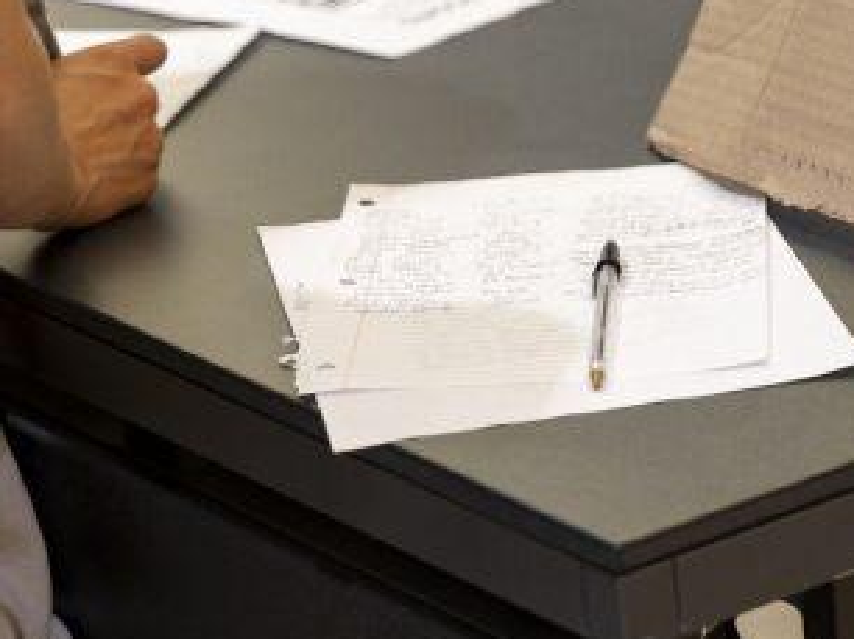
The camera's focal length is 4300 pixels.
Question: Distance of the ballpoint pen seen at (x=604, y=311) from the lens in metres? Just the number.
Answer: 1.93

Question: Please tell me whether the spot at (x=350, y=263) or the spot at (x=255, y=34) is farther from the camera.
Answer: spot at (x=255, y=34)

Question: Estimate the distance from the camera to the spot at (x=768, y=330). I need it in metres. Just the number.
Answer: 1.92

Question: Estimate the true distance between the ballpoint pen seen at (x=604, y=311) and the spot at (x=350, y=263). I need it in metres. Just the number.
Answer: 0.14

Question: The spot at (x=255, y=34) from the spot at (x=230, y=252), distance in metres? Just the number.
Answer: 0.31

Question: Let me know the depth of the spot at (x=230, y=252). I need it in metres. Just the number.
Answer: 2.03

